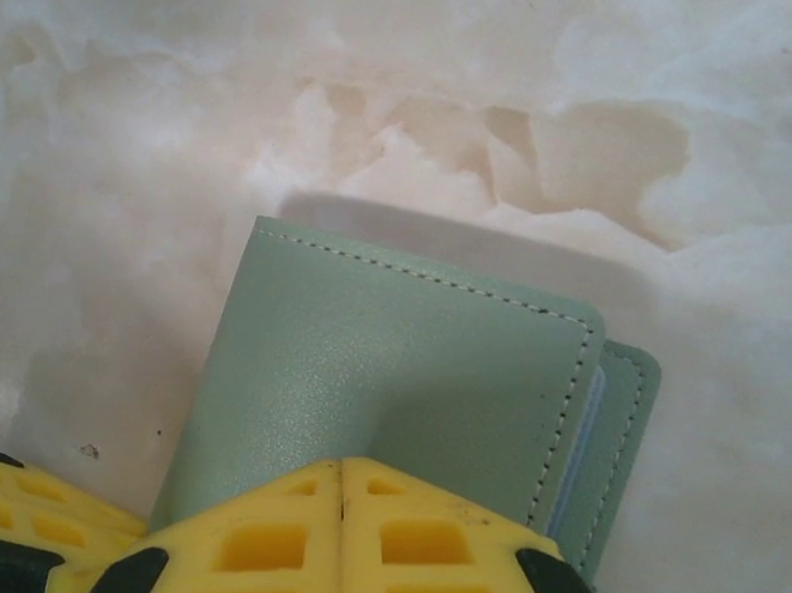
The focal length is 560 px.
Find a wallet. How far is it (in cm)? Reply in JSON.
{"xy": [479, 385], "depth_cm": 9.0}
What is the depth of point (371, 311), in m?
0.10
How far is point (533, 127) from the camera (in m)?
0.12
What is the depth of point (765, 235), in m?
0.10
